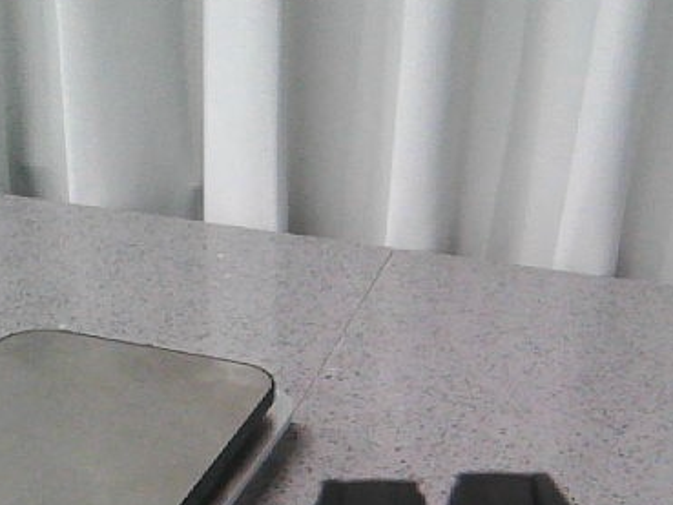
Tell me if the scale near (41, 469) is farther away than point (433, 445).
no
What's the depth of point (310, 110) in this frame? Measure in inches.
27.3 inches
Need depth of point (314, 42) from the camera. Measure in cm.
67.5 centimeters
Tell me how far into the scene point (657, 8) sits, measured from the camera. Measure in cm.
60.3 centimeters
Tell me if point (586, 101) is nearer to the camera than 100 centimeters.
yes
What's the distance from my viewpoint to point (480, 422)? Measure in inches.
17.9 inches
